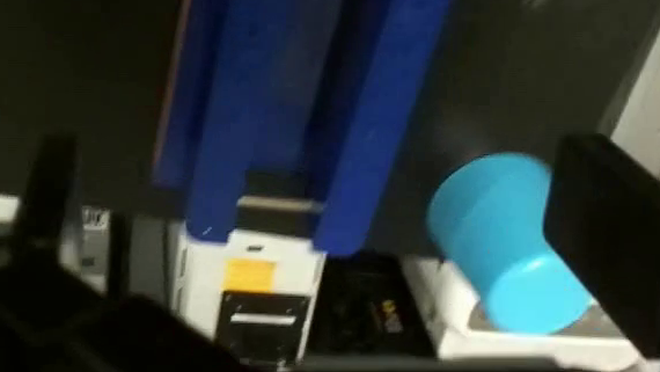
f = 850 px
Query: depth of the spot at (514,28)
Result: The spot at (514,28) appears at a camera distance of 48.3 cm.
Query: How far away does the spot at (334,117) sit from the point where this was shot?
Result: From where the picture was taken, the spot at (334,117) is about 41.2 cm away.
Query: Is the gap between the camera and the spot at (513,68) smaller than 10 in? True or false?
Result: false
